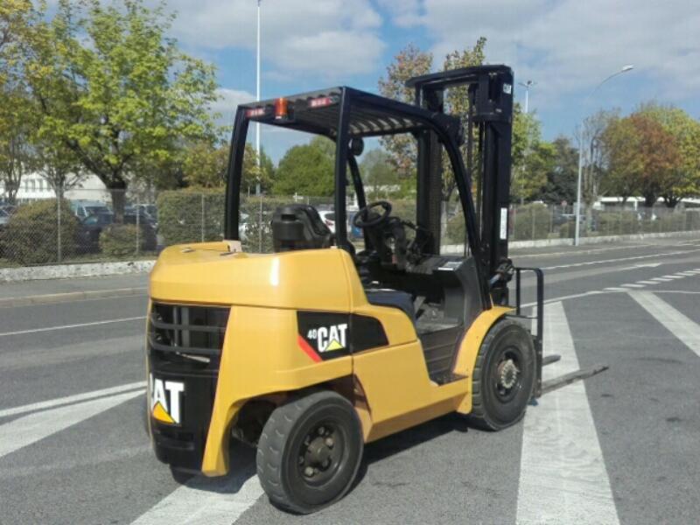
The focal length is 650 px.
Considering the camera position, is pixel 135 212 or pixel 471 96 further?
pixel 135 212

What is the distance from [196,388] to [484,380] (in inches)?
87.0

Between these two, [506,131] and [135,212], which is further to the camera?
[135,212]

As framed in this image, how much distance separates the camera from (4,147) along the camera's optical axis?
73.1 ft

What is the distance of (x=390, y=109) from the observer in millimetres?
4324

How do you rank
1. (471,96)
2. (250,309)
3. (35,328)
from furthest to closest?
(35,328), (471,96), (250,309)

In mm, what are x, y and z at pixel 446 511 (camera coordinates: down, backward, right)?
(1420, -3723, 552)

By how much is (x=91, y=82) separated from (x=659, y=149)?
139ft

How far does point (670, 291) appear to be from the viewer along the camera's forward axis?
559 inches

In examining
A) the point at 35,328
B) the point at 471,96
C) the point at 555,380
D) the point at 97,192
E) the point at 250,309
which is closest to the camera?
the point at 250,309

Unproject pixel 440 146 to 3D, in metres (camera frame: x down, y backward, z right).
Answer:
(-1.01, -5.68, 0.79)

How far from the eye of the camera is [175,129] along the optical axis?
1995 cm

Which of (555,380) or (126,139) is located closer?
(555,380)

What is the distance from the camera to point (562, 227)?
36312mm

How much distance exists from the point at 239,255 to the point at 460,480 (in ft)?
6.55

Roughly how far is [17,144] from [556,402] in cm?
2769

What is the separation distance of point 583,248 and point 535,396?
94.6 feet

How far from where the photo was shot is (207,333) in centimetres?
372

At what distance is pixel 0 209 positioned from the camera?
50.5ft

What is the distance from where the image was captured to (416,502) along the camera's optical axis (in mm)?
3838

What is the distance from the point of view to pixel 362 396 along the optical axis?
155 inches

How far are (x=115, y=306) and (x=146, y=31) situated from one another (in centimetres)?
1103

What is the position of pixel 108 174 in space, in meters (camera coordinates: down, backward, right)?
(-2.77, -20.59, -7.61)
